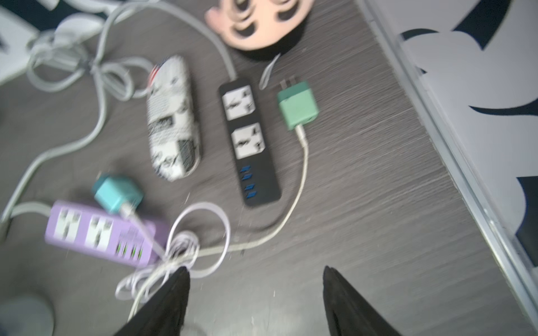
<question>To line the hand up with the plug seen at (298, 105), how far left or right, and how far up or down?
(A) left: 49 millimeters, down: 48 millimeters
(B) left: 49 millimeters, up: 48 millimeters
(C) right: 49 millimeters, up: 48 millimeters
(D) right: 49 millimeters, down: 48 millimeters</question>
<answer>C</answer>
<question>what's the side-to-side gap from the fingers to the teal adapter seen at (115, 190)
(A) right: 187 millimeters
(B) left: 187 millimeters</question>
<answer>B</answer>
